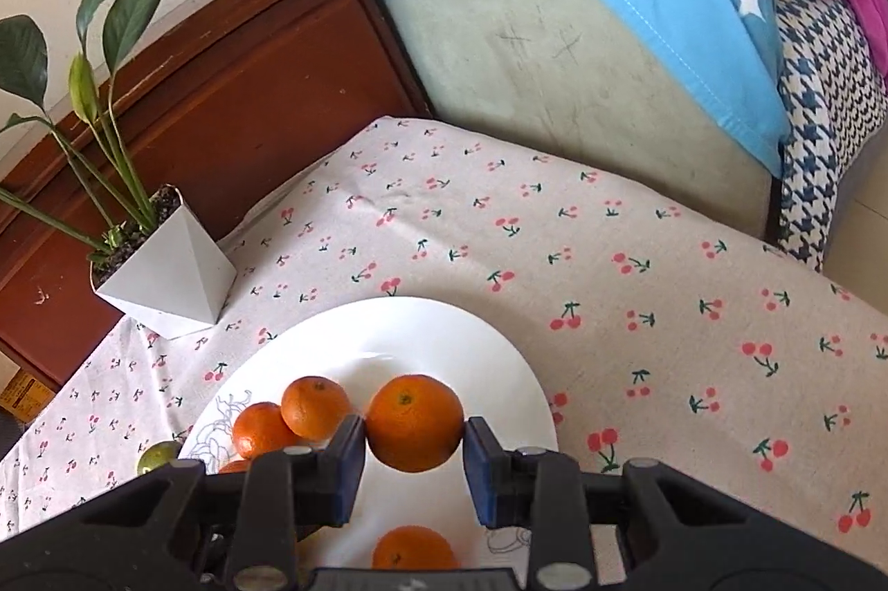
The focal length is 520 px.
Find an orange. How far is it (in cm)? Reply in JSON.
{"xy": [416, 417], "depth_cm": 13.1}
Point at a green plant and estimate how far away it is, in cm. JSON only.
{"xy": [12, 56], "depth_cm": 26.1}
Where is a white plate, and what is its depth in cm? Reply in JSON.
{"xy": [362, 343], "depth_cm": 26.3}
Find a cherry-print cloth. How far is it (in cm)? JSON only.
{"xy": [669, 336], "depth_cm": 20.0}
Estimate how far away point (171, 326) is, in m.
0.35
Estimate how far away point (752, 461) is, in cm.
15.5
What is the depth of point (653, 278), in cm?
22.0
